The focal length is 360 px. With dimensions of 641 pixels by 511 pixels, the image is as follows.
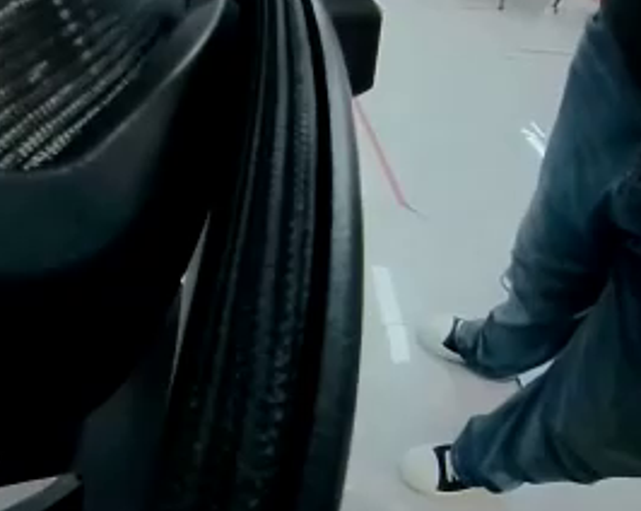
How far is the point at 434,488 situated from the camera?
2.889ft

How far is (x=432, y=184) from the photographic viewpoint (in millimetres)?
1534

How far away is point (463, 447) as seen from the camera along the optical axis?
908mm

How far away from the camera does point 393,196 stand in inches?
58.21

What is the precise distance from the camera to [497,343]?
98.9cm

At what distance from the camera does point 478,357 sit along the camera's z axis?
1.043 m

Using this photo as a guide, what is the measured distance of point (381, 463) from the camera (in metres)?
0.922

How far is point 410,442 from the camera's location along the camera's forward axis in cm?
97.1

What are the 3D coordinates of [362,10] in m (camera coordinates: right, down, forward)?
(0.047, -0.195, 0.289)

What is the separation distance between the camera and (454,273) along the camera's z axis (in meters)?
1.313
